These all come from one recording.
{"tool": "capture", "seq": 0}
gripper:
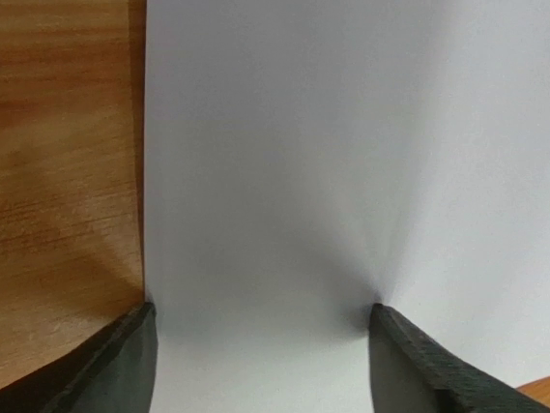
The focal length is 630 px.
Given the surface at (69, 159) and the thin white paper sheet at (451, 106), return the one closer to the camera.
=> the surface at (69, 159)
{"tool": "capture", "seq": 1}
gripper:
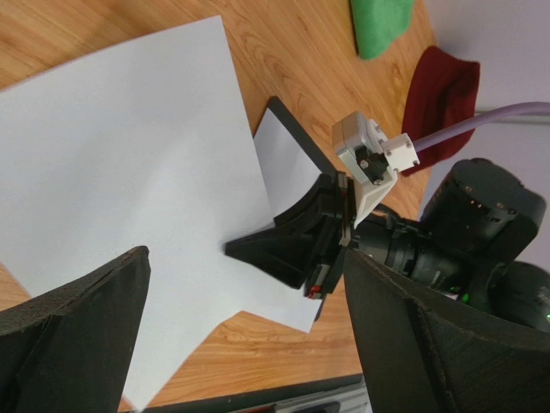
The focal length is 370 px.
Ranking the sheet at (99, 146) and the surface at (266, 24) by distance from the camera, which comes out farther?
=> the surface at (266, 24)
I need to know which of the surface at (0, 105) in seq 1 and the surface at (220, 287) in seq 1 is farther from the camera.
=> the surface at (220, 287) in seq 1
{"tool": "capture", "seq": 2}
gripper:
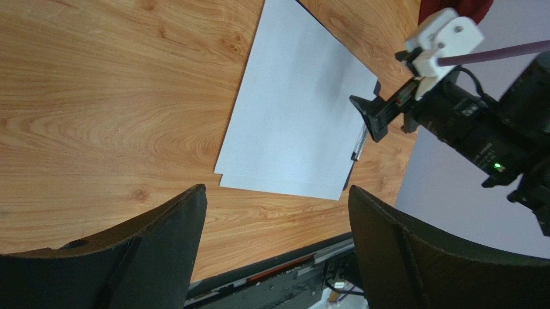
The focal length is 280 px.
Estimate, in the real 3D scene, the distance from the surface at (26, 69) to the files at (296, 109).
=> 10.8 inches
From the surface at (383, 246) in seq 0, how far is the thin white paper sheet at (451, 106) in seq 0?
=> 1.7 inches
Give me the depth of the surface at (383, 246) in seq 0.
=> 6.9 inches
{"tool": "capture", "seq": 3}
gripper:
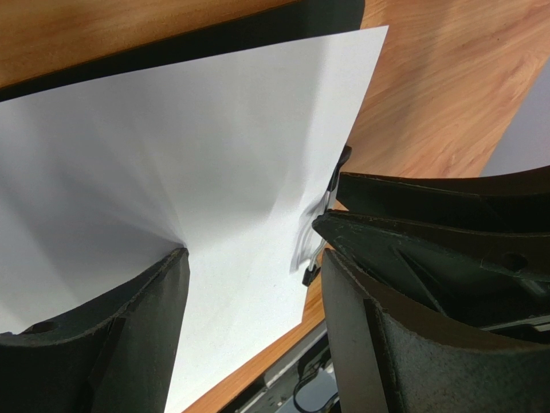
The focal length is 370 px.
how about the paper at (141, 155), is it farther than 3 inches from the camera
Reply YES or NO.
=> YES
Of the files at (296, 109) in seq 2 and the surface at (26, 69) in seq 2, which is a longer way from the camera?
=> the files at (296, 109) in seq 2
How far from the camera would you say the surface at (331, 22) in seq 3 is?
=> 5.2 inches
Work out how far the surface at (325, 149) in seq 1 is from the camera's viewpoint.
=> 20.7 inches
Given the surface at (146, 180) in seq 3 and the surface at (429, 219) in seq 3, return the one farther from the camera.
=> the surface at (429, 219) in seq 3
